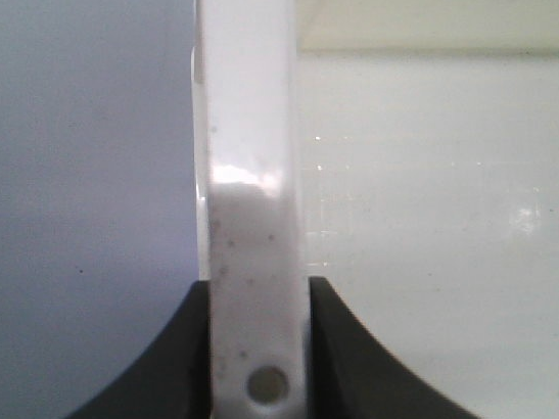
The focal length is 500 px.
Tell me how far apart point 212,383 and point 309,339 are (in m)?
0.019

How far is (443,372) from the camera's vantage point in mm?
310

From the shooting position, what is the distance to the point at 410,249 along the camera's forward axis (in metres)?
0.292

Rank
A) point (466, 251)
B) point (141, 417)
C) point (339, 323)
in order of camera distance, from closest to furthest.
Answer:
point (141, 417) → point (339, 323) → point (466, 251)

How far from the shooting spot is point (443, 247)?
0.291 metres

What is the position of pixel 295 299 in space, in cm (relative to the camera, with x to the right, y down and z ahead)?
(0.3, 1.5, 8.3)

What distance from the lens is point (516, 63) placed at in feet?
1.069

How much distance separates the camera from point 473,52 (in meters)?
0.319

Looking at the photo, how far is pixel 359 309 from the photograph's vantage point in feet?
0.984

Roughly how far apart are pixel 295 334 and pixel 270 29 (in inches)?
2.02

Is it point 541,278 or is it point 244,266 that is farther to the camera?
point 541,278

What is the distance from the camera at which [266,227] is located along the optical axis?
0.082 metres

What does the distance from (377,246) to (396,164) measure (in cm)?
4.9

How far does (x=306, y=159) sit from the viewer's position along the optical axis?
1.008ft

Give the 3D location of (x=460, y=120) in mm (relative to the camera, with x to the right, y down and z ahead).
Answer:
(105, -52, 299)

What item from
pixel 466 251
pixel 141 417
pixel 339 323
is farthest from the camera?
pixel 466 251

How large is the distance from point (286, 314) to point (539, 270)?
0.871 feet

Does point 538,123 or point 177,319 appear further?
point 538,123

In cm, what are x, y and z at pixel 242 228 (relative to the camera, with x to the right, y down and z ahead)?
(-0.6, 0.3, 8.2)

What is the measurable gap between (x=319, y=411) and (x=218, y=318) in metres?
0.025

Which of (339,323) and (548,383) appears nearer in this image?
(339,323)

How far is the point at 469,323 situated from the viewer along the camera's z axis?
307mm

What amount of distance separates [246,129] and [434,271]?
236mm
